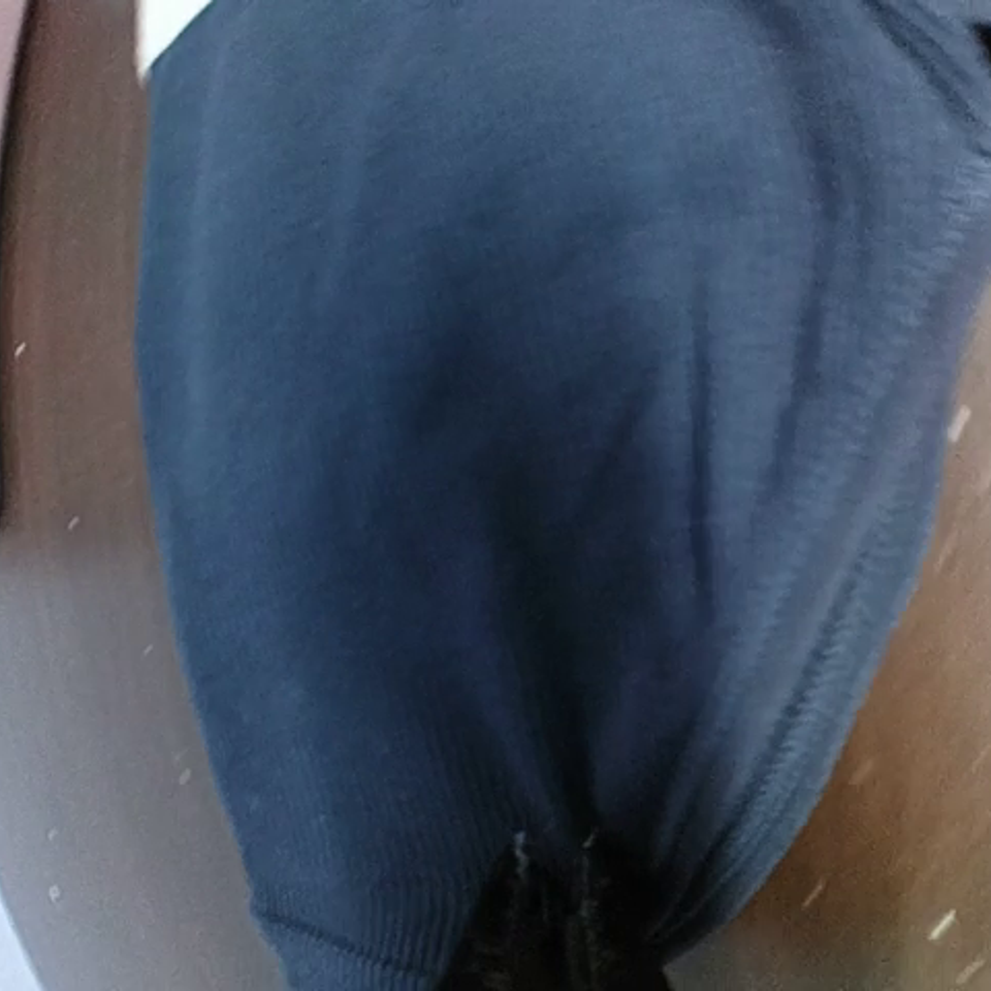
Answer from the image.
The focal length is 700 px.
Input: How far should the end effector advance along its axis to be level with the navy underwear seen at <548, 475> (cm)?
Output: The navy underwear seen at <548, 475>: 2.5 cm.
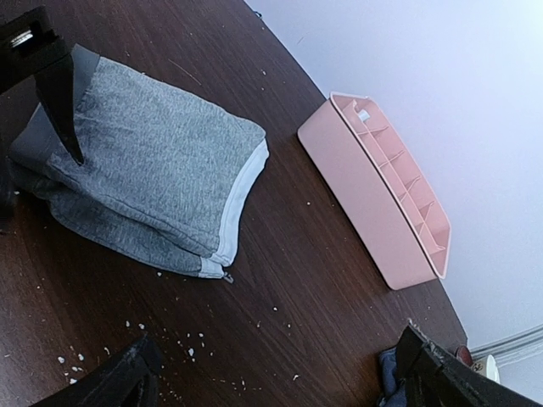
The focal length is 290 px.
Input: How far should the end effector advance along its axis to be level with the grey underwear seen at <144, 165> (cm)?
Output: The grey underwear seen at <144, 165>: 14.6 cm.
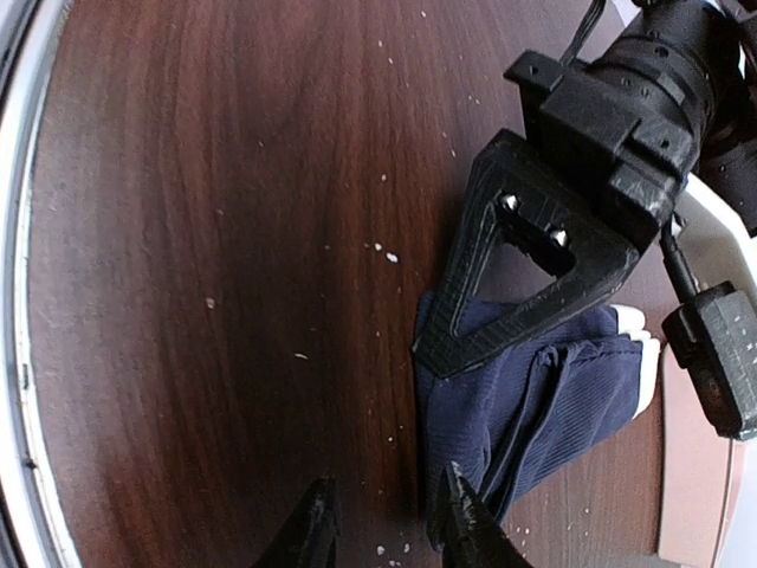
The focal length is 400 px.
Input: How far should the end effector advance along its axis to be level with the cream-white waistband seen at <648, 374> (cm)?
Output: The cream-white waistband seen at <648, 374>: 13.2 cm.
